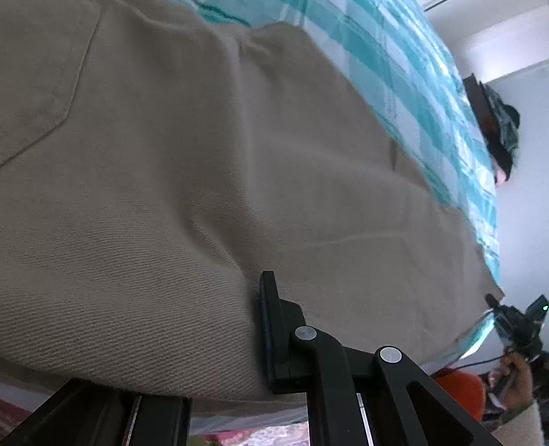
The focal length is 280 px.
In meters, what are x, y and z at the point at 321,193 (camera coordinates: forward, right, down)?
(0.178, 0.031, -0.019)

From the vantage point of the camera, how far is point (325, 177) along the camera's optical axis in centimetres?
18.3

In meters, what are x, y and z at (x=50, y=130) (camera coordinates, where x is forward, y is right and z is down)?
(0.081, -0.093, -0.038)

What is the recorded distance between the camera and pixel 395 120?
12.48 inches

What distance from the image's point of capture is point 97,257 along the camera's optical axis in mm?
80

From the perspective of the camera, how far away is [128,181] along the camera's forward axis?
0.333 feet

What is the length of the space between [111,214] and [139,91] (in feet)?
0.218

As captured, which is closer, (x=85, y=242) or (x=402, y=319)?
(x=85, y=242)

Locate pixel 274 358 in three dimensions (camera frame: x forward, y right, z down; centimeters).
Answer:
(7.4, 0.1, 4.0)

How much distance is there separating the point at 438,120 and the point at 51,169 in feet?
1.931

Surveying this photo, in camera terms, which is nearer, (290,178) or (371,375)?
(371,375)

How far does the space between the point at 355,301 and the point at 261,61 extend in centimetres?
17.8

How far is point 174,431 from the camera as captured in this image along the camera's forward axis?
0.156 feet

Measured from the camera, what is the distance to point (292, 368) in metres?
0.072

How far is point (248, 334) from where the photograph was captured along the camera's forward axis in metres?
0.085

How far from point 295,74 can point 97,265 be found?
0.594 feet

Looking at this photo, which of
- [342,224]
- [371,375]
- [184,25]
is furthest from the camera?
[342,224]

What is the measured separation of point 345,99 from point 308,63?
0.047 m

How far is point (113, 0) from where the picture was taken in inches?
4.08

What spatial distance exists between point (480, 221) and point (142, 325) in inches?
30.46

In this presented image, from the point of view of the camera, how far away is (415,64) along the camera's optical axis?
45.2 cm

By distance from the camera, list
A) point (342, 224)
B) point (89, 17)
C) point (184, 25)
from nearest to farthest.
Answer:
1. point (89, 17)
2. point (184, 25)
3. point (342, 224)

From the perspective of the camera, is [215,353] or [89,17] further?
[89,17]
